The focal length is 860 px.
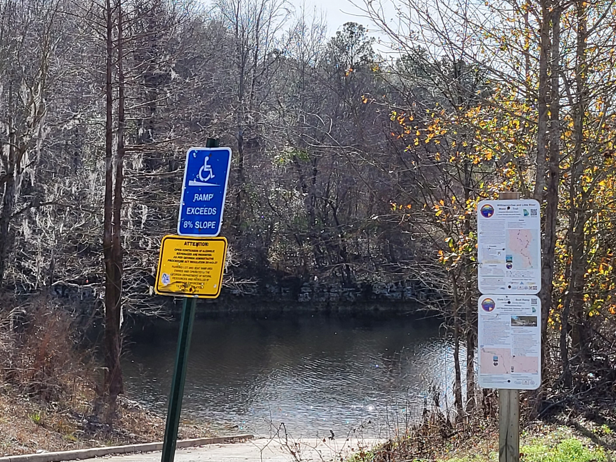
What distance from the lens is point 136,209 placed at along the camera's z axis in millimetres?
23010

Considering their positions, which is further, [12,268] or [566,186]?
[12,268]

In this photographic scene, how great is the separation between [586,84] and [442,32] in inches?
75.1

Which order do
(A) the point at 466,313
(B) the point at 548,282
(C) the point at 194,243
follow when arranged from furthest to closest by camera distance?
(A) the point at 466,313 > (B) the point at 548,282 > (C) the point at 194,243

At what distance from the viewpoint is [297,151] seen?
142ft

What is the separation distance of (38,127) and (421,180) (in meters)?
12.2

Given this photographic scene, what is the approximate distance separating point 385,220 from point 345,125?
21.2m

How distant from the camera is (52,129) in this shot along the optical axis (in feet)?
88.2

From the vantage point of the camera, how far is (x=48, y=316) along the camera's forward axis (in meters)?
20.7

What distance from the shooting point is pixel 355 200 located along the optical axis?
173 ft

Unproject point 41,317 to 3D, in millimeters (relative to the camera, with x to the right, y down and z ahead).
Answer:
(-6528, 2109, 20673)

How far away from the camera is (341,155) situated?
1511 centimetres

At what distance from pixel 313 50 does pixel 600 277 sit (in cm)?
4841

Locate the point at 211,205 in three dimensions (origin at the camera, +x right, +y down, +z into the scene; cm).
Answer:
(-60, -16, 537)

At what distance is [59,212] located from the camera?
24875 mm

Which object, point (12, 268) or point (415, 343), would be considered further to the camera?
point (415, 343)

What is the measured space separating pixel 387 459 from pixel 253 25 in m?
48.4

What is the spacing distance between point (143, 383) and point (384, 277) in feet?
80.1

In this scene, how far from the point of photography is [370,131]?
3594cm

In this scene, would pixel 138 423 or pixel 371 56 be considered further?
pixel 371 56

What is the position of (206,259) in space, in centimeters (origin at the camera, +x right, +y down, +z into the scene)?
(-64, 18, 532)

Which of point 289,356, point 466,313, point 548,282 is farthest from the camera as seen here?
point 289,356

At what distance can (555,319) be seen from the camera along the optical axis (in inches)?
422
